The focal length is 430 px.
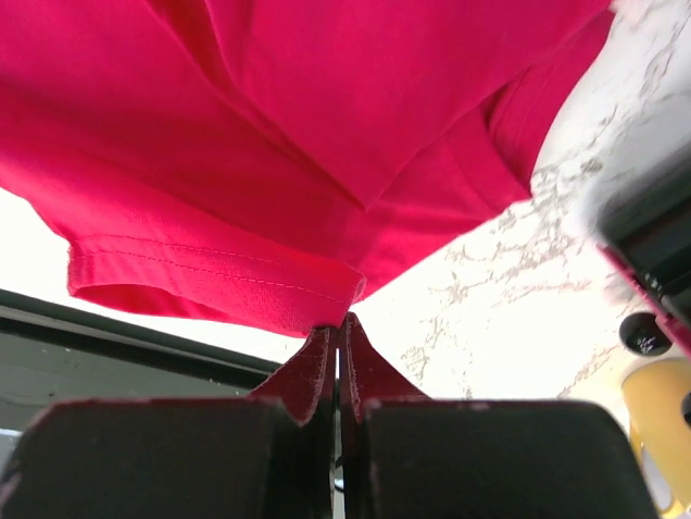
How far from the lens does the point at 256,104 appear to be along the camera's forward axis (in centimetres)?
17.9

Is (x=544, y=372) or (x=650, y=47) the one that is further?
(x=544, y=372)

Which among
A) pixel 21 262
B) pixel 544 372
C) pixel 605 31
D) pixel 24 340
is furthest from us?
pixel 544 372

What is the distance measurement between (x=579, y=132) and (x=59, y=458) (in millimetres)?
256

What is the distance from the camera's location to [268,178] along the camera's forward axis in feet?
0.70

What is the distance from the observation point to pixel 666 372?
1.186ft

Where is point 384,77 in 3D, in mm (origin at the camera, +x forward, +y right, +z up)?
(189, 17, 81)

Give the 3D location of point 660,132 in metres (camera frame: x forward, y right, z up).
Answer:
(0.229, 0.170, 0.069)

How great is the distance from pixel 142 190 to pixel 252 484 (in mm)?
167

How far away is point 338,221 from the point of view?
0.23m

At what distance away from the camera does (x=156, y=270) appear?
0.535 ft

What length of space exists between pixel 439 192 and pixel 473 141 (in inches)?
1.18

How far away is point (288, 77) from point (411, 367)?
242 mm

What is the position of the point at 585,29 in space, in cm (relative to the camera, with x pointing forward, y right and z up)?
(17.3, 9.8, 9.4)

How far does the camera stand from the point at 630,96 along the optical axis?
21.4 centimetres

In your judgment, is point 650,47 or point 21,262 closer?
point 650,47

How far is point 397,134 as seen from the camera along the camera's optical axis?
0.20 m

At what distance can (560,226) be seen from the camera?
0.866 feet

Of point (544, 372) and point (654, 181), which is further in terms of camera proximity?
point (544, 372)

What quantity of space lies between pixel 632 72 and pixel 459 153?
92mm

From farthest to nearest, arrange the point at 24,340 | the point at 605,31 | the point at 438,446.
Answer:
the point at 24,340, the point at 605,31, the point at 438,446

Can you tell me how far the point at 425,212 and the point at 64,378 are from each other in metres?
0.28

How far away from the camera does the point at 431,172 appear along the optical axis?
0.722 feet
